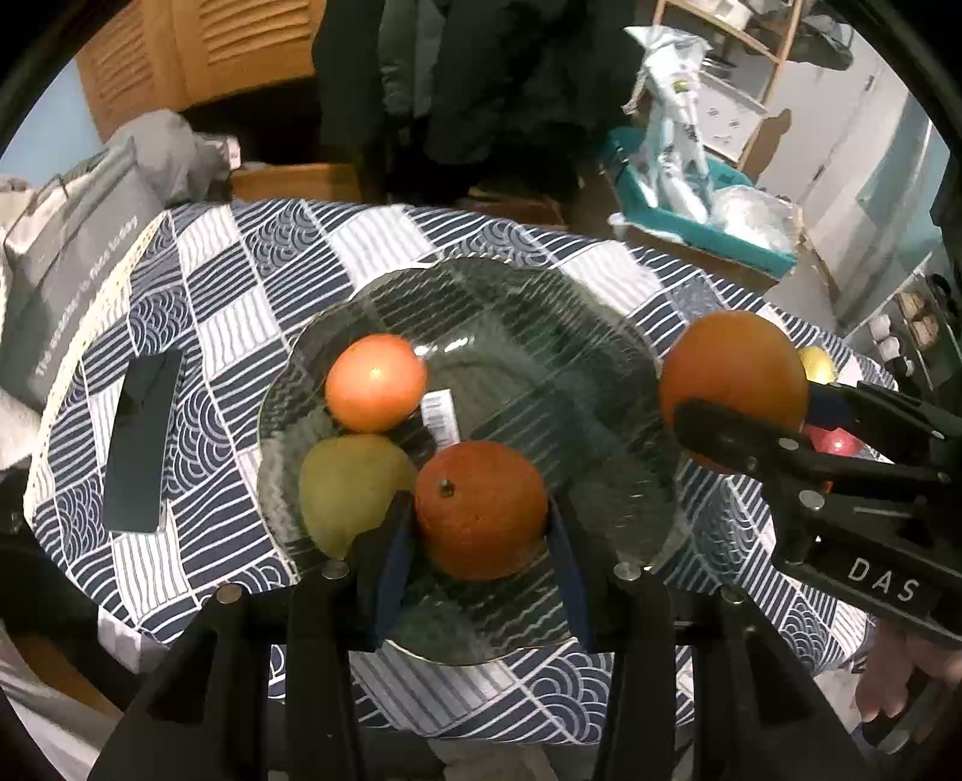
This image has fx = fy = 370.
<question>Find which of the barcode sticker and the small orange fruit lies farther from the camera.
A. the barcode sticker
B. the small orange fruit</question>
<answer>A</answer>
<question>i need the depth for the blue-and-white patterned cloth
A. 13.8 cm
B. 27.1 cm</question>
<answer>B</answer>
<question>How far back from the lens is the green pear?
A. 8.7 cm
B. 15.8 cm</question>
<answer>B</answer>
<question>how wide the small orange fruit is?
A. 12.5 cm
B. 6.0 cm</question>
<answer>B</answer>
